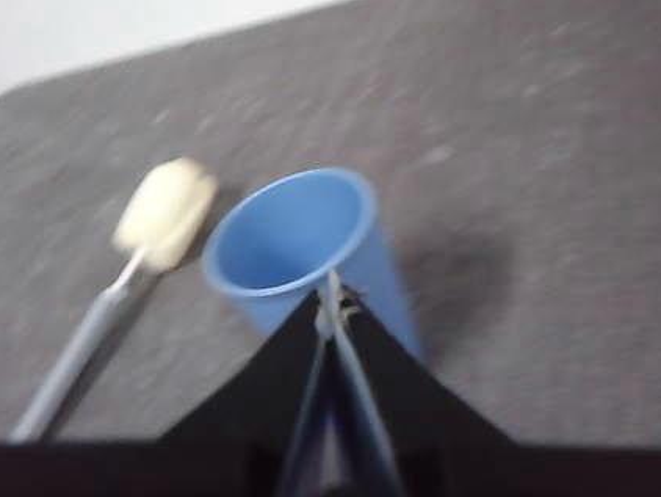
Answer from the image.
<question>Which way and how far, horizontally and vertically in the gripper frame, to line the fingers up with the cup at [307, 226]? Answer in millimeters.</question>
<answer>The alignment correction needed for the cup at [307, 226] in the tool frame is 12 mm left and 87 mm down.</answer>
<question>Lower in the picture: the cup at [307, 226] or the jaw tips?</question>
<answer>The jaw tips are lower in the picture.</answer>
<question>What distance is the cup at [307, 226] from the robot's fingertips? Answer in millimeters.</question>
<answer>The cup at [307, 226] sits 232 mm from the gripper's fingertips.</answer>
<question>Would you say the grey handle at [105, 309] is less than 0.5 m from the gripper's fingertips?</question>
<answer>yep</answer>
